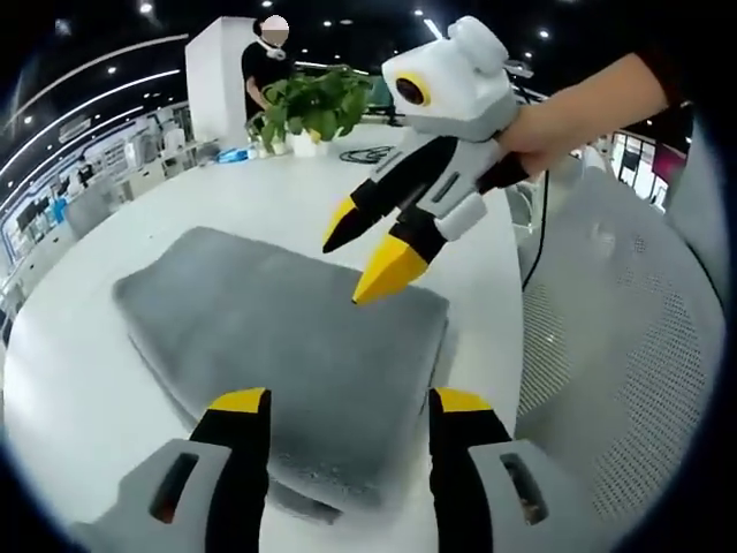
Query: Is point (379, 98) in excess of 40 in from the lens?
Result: yes
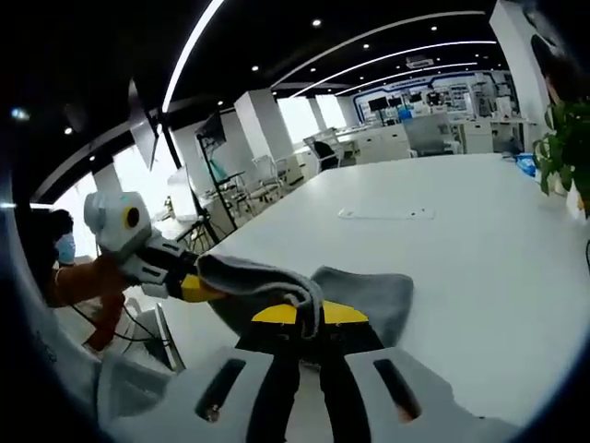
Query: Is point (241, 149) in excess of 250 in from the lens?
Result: no
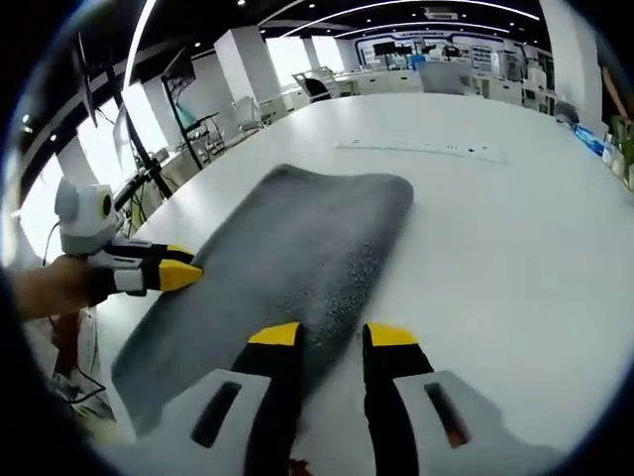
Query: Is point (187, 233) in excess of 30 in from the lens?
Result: no
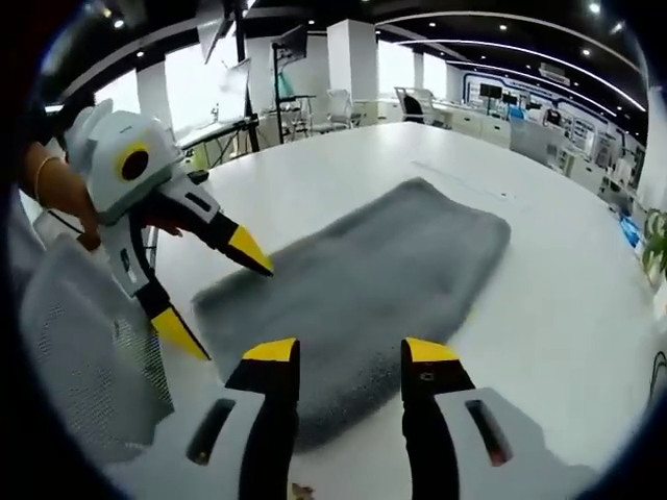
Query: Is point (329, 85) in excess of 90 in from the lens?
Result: yes
